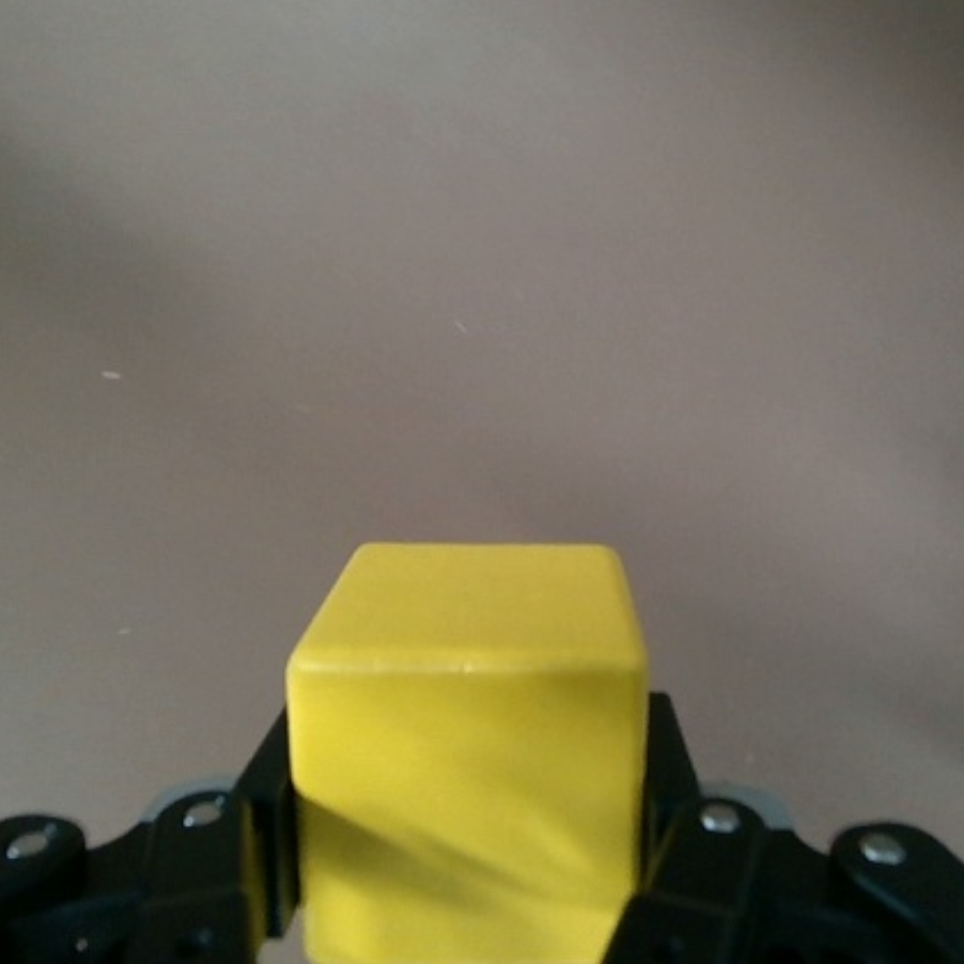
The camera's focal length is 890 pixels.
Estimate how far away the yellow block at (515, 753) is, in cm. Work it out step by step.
Real size ≈ 5.1 cm
Edge pixels: (292, 753), (643, 753)
Apparent size = 643 − 292 = 351 px
Distance from the camera = focal length × real size ÷ apparent size = 890 × 5.1 ÷ 351 = 12.9 cm
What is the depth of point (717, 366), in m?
0.476
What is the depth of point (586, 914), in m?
0.133
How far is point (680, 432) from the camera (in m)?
0.482
